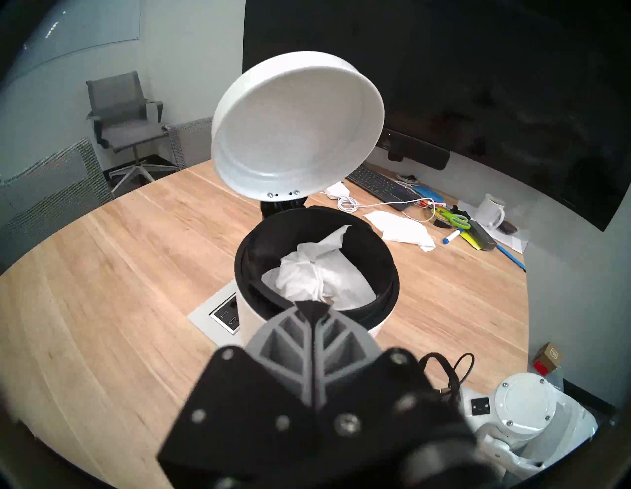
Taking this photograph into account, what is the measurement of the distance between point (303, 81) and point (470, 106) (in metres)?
0.765

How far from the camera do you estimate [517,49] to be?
51.0cm

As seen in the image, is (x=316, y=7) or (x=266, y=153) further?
(x=316, y=7)

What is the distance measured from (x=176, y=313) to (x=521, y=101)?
3.467 ft

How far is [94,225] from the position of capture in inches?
21.50

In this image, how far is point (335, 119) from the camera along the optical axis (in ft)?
0.830

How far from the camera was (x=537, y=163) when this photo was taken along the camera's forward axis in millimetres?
639

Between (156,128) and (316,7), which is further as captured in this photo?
(156,128)

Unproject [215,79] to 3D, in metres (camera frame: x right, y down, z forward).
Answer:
(-0.611, -1.009, 1.345)

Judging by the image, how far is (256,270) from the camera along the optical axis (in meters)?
0.222

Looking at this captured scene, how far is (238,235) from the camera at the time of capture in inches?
23.79

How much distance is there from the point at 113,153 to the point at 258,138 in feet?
8.101

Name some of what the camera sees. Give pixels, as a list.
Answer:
- crumpled white paper tissue [307,272]

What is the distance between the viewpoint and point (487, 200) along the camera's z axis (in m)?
0.805

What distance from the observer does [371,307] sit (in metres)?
0.196

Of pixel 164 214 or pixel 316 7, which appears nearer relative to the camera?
pixel 164 214

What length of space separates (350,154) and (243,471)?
29.6 cm

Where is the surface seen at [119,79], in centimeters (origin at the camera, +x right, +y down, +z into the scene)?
(-156.4, -130.8, 152.3)
